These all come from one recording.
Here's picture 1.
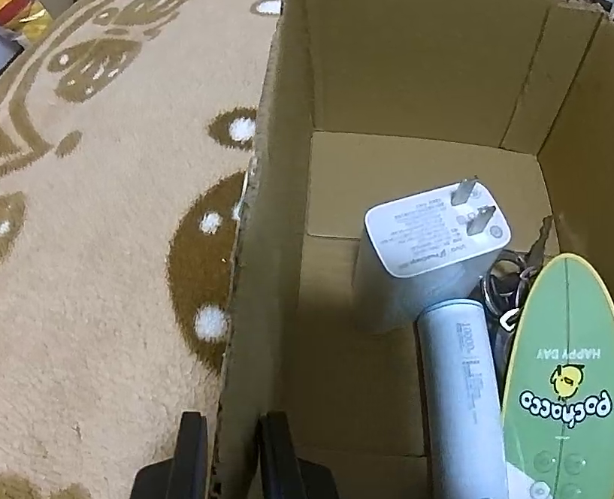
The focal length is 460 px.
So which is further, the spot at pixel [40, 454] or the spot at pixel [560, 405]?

spot at pixel [40, 454]

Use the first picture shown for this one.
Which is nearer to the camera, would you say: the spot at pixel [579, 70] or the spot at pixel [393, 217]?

spot at pixel [393, 217]

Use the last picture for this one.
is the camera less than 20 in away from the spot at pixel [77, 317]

yes

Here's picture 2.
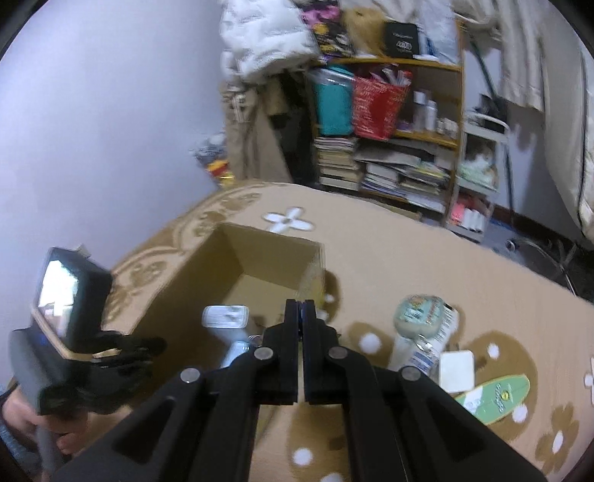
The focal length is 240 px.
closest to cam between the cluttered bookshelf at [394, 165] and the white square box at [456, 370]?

white square box

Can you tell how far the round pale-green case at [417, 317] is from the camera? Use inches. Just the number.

8.9

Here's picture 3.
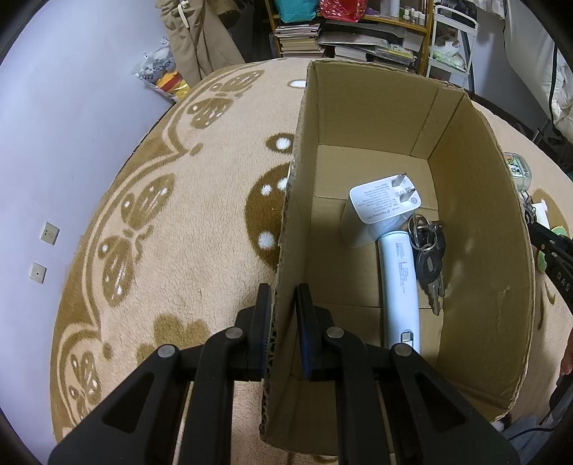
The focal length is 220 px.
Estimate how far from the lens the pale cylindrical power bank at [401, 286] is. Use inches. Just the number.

5.8

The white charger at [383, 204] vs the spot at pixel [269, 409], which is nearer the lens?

spot at pixel [269, 409]

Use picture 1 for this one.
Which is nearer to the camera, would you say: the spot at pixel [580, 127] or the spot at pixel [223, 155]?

spot at pixel [580, 127]

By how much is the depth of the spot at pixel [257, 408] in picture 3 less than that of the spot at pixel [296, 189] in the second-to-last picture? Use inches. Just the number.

16.6

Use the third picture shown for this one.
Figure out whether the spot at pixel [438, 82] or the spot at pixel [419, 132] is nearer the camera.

spot at pixel [438, 82]

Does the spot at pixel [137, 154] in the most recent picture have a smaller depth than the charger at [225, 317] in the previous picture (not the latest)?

no

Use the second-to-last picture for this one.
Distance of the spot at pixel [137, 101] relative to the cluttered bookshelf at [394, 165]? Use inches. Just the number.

51.6

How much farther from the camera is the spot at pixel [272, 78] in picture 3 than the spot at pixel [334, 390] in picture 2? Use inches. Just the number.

10.2

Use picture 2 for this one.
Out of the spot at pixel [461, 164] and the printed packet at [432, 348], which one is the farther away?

spot at pixel [461, 164]

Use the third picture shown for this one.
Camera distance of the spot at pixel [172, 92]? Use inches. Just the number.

32.3

